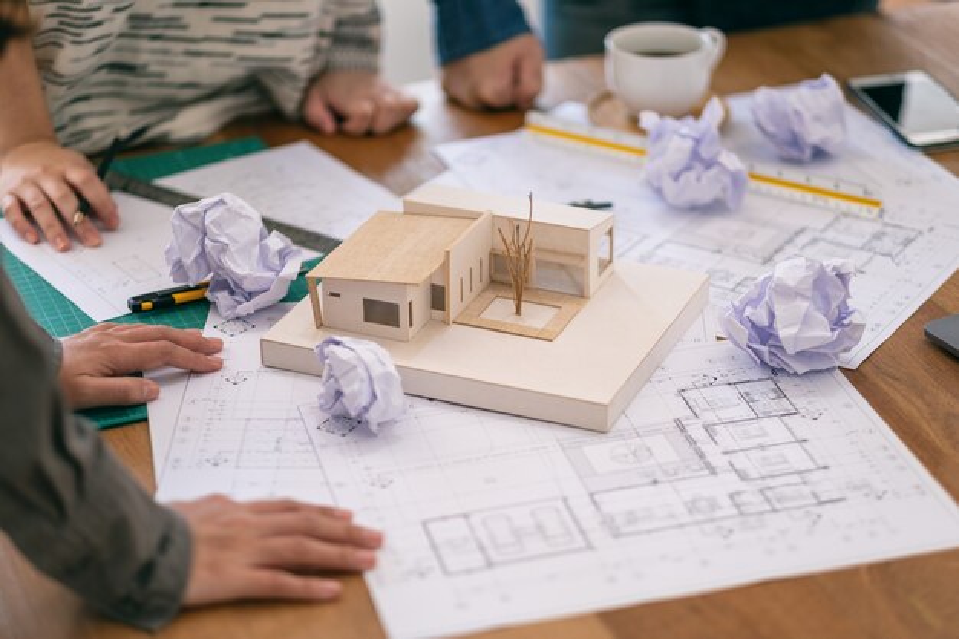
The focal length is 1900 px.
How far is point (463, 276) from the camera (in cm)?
139.7
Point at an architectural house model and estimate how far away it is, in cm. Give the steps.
Location: (474, 310)
Edges: (308, 285), (688, 325)
Size in the image = √((688 - 308)² + (325 - 285)²) = 382 px
Physical size ≈ 27.7 cm
Distance = focal length · physical size / size in the image = 1900 · 27.7 / 382 = 137.8 cm
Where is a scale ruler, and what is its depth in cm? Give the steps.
Location: (759, 173)
Edges: (526, 121), (881, 207)
Size in the image = √((881 - 526)² + (207 - 121)²) = 365 px
Physical size ≈ 31.3 cm
Distance = focal length · physical size / size in the image = 1900 · 31.3 / 365 = 162.9 cm
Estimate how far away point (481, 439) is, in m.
1.312
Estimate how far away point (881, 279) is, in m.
1.494
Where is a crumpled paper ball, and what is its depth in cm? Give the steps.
Location: (797, 316)
Edges: (728, 337), (847, 299)
Size in the image = √((847 - 728)² + (337 - 299)²) = 125 px
Physical size ≈ 9.1 cm
Distance = focal length · physical size / size in the image = 1900 · 9.1 / 125 = 138.3 cm
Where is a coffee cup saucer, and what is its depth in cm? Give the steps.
Location: (622, 117)
Edges: (589, 112), (728, 111)
Size in the image = √((728 - 589)² + (112 - 111)²) = 139 px
Physical size ≈ 13.1 cm
Distance = focal length · physical size / size in the image = 1900 · 13.1 / 139 = 179.1 cm
